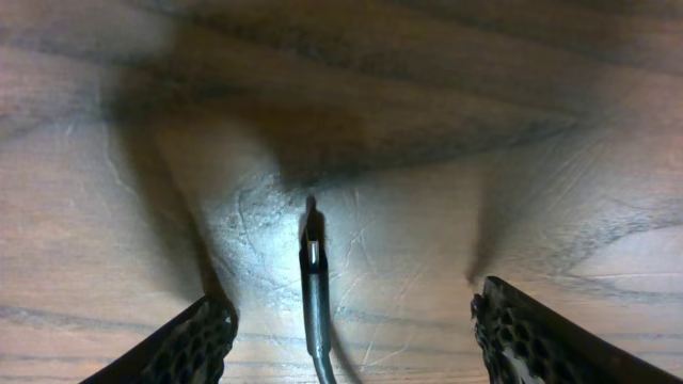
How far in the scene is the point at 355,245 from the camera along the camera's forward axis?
86mm

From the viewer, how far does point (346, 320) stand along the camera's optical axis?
3.99 inches

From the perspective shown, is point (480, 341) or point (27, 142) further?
point (480, 341)

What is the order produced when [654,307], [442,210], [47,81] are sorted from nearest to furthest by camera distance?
[47,81]
[442,210]
[654,307]

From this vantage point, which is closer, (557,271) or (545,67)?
(545,67)

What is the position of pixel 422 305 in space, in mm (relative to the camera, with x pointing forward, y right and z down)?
(102, 25, 34)

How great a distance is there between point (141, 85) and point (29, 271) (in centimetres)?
5.6

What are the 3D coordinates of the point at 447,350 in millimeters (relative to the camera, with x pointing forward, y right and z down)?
(116, 37, 54)

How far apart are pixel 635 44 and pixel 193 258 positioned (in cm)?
10.5

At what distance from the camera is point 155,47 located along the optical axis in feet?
0.195

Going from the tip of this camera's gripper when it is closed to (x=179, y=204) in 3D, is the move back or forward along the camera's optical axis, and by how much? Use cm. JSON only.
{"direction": "back", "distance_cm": 1.9}

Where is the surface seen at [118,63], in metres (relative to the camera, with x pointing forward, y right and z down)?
(0.060, -0.038, -0.022)

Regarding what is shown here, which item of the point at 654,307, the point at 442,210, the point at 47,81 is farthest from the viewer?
the point at 654,307

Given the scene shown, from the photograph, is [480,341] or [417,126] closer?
[417,126]

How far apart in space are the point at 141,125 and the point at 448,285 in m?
0.086

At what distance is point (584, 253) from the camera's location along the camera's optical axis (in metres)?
0.098

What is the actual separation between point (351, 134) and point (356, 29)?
2.0 cm

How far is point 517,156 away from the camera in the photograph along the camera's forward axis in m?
0.078

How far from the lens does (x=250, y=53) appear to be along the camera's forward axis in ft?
0.201

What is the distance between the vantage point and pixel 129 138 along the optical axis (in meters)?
0.067

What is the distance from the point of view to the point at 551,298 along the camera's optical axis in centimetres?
10.8

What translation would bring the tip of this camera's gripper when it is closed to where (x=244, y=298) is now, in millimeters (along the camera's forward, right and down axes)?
(-3, -25, -6)

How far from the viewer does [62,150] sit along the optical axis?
67 millimetres

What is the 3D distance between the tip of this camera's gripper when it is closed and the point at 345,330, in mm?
12

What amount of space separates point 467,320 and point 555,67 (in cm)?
7.8

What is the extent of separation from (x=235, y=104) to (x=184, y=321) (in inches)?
1.92

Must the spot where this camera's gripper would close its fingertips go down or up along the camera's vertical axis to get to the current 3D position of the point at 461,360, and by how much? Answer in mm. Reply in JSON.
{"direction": "down", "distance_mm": 25}
